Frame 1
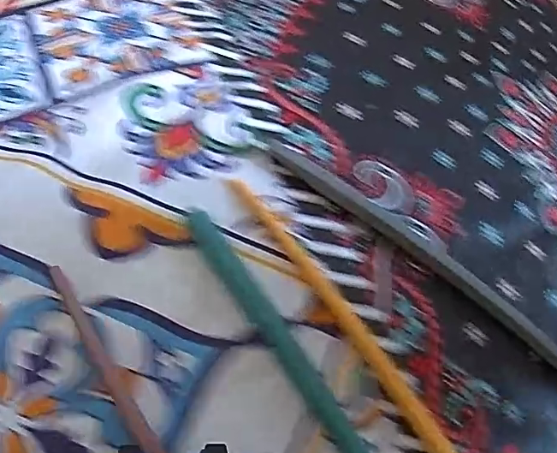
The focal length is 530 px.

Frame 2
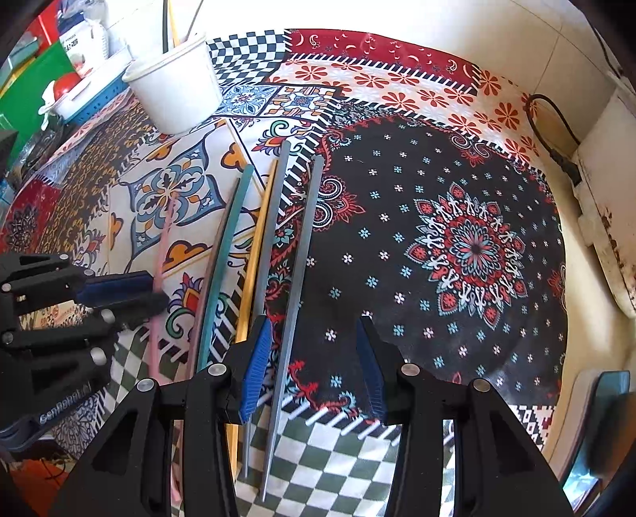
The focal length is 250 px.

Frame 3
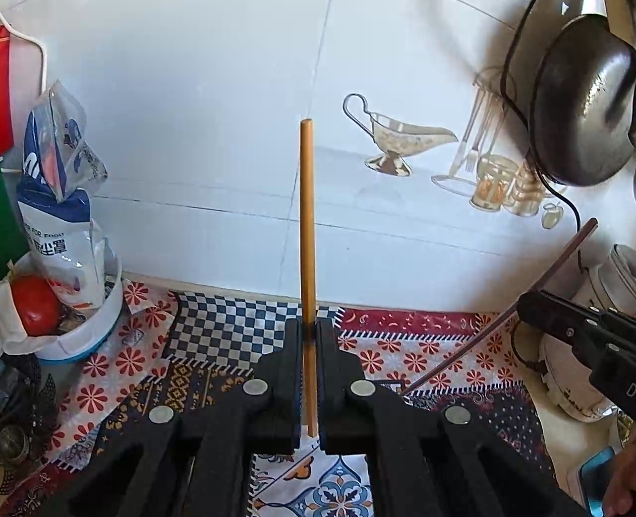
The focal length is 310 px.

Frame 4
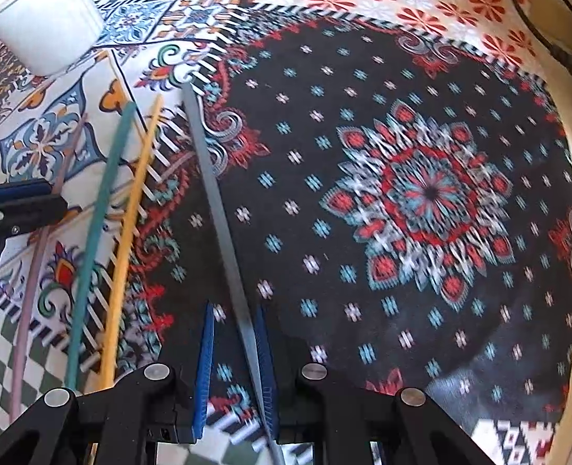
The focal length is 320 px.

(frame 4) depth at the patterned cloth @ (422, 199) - 14.9 centimeters
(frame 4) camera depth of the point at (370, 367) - 12.6 centimeters
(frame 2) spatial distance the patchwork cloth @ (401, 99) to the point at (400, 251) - 18.2 centimeters
